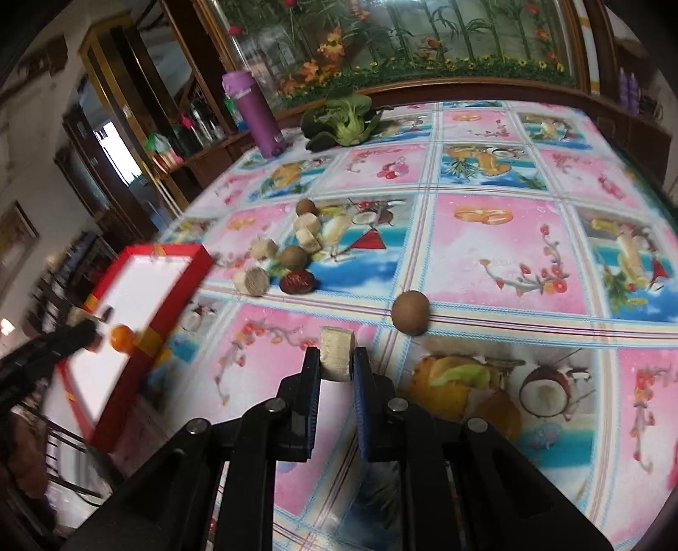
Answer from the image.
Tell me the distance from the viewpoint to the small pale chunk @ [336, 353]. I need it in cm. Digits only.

11.4

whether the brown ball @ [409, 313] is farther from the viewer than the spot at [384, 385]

yes

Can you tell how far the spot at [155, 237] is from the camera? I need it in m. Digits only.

2.934

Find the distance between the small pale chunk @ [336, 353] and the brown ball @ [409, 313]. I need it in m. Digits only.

0.049

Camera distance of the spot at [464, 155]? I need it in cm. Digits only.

27.0

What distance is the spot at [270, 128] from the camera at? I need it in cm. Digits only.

47.0

